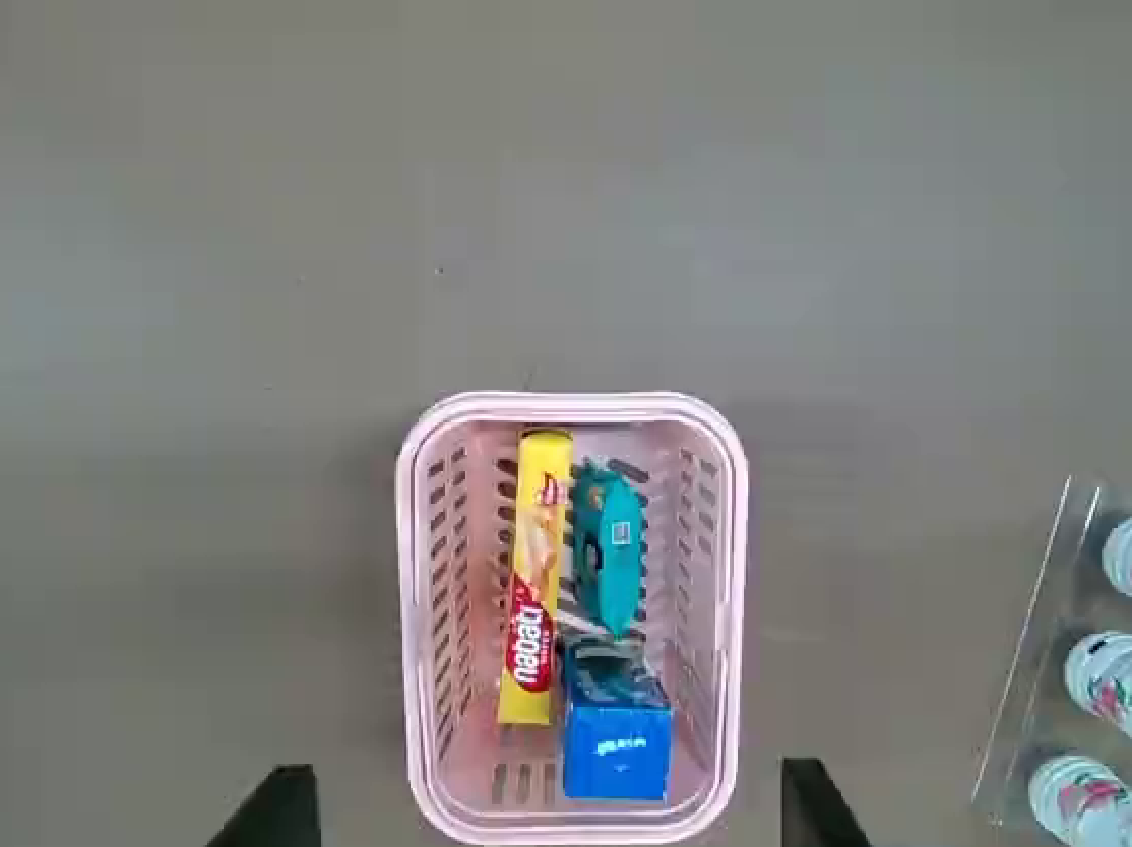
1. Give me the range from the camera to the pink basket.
0.462 m
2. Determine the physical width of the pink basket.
0.198 m
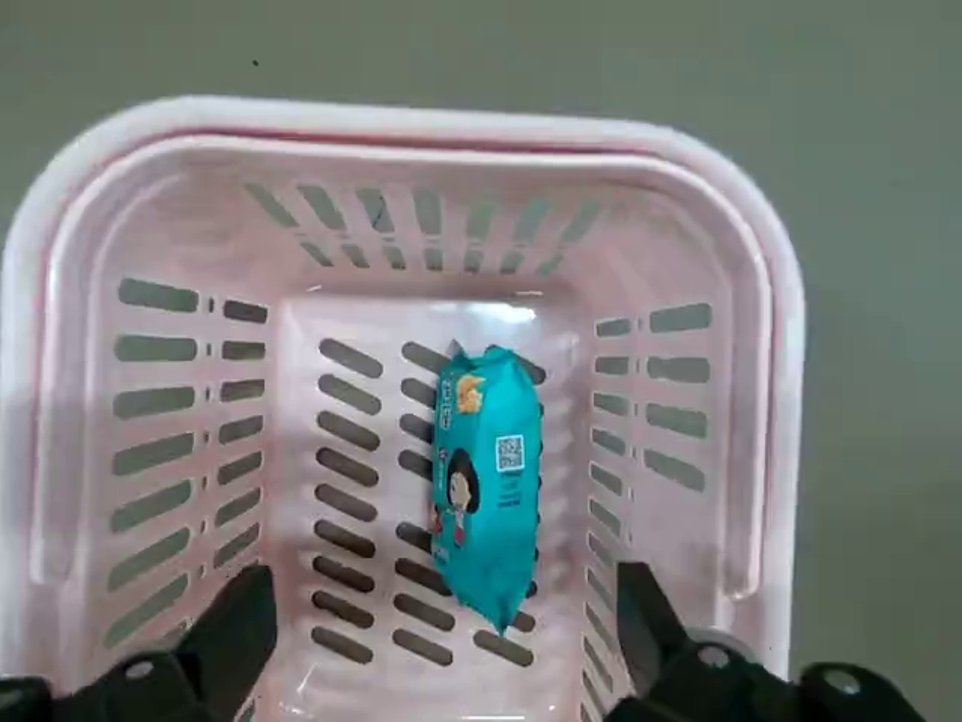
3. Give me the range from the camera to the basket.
0.141 m
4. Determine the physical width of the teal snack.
0.049 m
